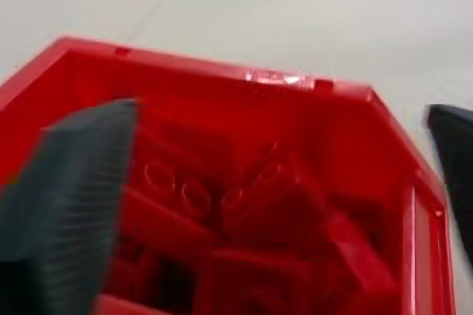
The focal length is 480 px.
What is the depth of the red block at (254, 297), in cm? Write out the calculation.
Physical size: about 4.0 cm
Edges: (197, 287), (308, 307)
Size in the image = sqrt((308 - 197)^2 + (307 - 287)^2) = 113 px
Distance = focal length * physical size / size in the image = 480 * 4.0 / 113 = 17.0 cm
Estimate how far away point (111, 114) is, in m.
0.092
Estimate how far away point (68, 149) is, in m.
0.074
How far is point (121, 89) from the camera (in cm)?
22.2
